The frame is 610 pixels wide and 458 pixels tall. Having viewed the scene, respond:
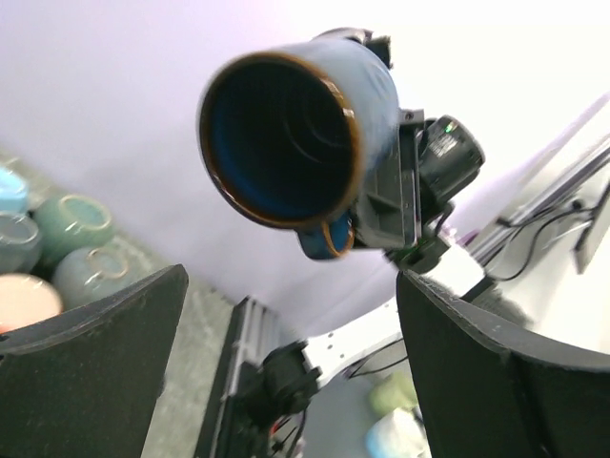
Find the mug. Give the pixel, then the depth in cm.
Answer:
(286, 129), 17.2 cm

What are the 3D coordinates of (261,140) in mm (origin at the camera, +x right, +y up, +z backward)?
(-18, 40, -163)

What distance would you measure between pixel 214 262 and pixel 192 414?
345mm

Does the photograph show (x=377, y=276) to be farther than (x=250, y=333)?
Yes

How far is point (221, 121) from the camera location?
0.470ft

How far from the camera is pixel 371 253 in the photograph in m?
0.82

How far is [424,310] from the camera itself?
113 mm

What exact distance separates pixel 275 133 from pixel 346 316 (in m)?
0.77

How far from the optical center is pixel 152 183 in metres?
0.74

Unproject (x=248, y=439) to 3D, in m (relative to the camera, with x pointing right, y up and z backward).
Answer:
(-0.082, -0.307, -0.547)

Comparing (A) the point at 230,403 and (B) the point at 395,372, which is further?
(B) the point at 395,372

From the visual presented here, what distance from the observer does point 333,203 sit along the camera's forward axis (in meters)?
0.14

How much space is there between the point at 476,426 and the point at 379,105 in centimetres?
10.9

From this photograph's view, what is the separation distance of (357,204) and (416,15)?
0.62 m

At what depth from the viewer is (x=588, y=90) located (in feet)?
2.31

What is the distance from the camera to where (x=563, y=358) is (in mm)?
63

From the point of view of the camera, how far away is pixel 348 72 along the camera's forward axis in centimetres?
12.6

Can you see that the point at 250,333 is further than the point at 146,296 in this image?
Yes
